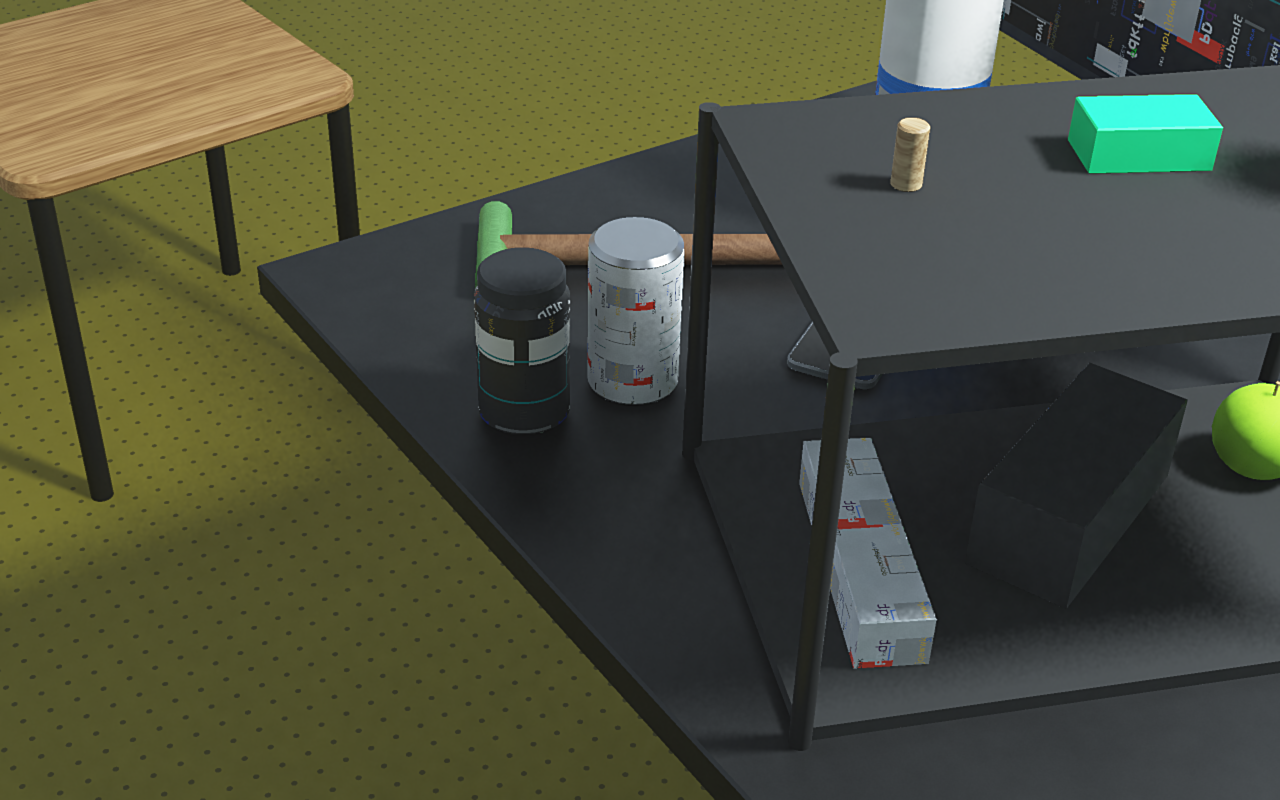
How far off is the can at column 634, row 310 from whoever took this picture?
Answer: about 45.9 in
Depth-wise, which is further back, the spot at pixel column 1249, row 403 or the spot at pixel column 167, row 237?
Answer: the spot at pixel column 167, row 237
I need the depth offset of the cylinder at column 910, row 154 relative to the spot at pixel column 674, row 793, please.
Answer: about -33.4 in
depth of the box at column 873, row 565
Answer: about 40.0 in
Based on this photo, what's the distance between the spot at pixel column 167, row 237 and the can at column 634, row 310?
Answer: about 65.5 in
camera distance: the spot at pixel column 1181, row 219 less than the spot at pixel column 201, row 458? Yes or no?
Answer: yes
